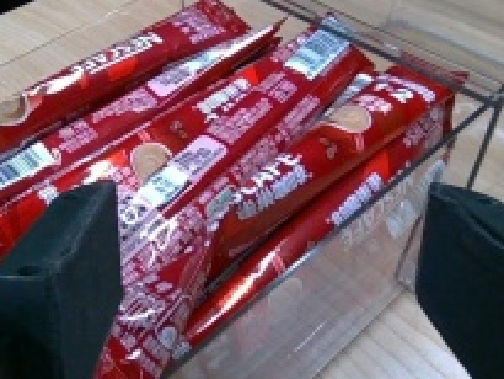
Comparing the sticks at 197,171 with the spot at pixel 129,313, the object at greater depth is the sticks at 197,171.
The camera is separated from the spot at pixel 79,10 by 43.4 centimetres.
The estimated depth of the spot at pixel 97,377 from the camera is 11.0 centimetres.
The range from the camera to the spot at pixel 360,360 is 22.2 centimetres.
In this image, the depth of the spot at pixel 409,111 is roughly 16.9 centimetres.
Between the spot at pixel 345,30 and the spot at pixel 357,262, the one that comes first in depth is the spot at pixel 357,262.
